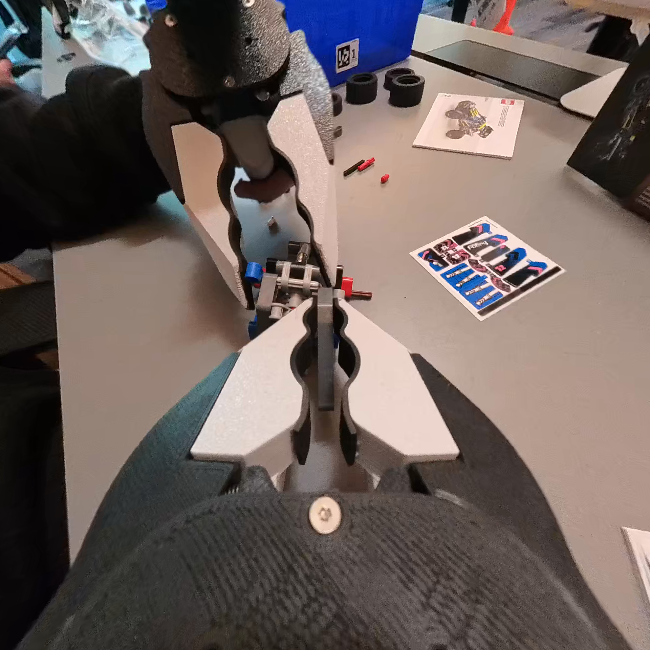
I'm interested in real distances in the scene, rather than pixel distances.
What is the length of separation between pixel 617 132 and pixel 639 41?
167 millimetres

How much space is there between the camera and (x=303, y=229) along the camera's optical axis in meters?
0.256

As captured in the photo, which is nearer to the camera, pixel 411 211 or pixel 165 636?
pixel 165 636

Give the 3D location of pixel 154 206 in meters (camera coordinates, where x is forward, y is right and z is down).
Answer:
(0.293, -0.183, -0.128)

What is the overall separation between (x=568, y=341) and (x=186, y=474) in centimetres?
22.4

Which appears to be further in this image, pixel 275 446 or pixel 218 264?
pixel 218 264

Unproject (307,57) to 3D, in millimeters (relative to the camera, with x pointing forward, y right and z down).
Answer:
(145, -9, -143)

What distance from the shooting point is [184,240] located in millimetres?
261

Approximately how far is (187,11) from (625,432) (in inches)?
12.57

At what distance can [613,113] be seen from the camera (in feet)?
0.736

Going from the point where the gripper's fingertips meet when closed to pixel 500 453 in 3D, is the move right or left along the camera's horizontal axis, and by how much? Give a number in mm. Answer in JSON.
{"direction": "right", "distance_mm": 41}

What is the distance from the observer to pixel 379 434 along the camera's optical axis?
0.222 ft

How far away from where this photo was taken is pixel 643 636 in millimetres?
109

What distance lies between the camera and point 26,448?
0.178 m

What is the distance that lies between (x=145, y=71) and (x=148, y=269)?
0.145 metres

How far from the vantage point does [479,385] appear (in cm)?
16.7

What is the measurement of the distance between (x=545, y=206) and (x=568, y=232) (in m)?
0.035

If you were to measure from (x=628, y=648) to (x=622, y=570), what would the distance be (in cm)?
13.2

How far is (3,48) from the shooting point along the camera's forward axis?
2.661ft

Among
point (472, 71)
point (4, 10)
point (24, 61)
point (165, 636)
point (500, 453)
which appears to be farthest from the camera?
point (4, 10)

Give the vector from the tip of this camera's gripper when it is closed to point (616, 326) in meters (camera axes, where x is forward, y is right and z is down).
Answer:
(0.027, 0.192, 0.015)

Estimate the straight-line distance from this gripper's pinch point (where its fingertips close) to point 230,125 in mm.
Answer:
119

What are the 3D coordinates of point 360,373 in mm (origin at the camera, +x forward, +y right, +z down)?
(86, 11, 15)

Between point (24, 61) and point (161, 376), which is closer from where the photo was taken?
point (161, 376)

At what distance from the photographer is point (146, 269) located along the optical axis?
0.243 meters

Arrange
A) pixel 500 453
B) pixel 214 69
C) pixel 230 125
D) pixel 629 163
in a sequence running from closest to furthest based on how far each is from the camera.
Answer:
pixel 500 453 < pixel 214 69 < pixel 230 125 < pixel 629 163

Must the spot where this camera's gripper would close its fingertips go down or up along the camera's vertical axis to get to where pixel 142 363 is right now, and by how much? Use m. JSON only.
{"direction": "down", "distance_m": 0.042}
